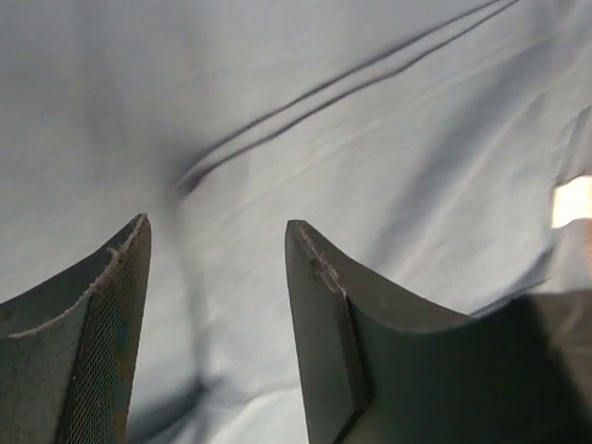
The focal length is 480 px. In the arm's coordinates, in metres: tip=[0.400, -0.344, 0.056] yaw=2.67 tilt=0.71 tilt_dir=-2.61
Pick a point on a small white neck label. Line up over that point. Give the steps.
Small white neck label: at (581, 197)
Spot straight below the gripper: (184, 193)
Gap right in the image: about 0.253 m
Gap up in the image: about -0.040 m
Image right, in the arm's axes = (cos(yaw), sin(yaw)) = (cos(2.67), sin(2.67)) = (-0.891, 0.454)
Image up, in the arm's axes = (-sin(yaw), cos(yaw)) = (-0.454, -0.891)
Move = gap right * image right + gap up * image up = 0.253 * (-0.891, 0.454) + (-0.040) * (-0.454, -0.891) = (-0.207, 0.151) m
New position = tip + move = (0.400, -0.344) + (-0.207, 0.151) = (0.193, -0.193) m
Length of the move = sqrt((-0.207)^2 + 0.151^2) = 0.256 m
Lined up before moving (within 0.02 m)? 0.256 >= 0.02, so no
